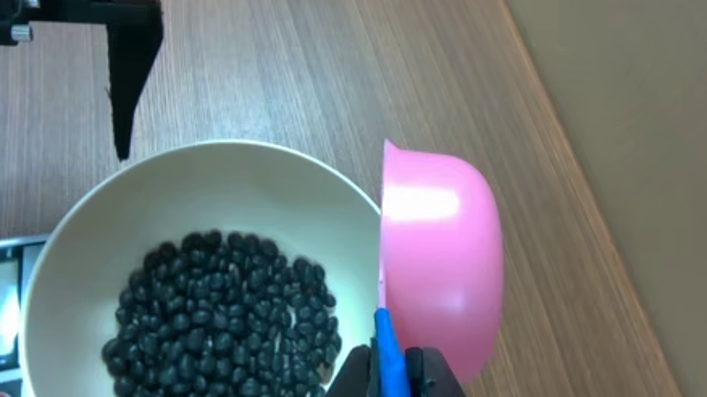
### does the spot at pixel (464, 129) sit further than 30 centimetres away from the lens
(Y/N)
Y

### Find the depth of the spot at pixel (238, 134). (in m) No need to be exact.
0.40

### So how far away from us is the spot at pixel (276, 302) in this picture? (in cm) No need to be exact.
30

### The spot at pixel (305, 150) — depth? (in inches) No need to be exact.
16

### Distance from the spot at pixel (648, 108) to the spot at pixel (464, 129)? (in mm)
150

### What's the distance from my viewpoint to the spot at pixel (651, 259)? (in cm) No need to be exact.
41

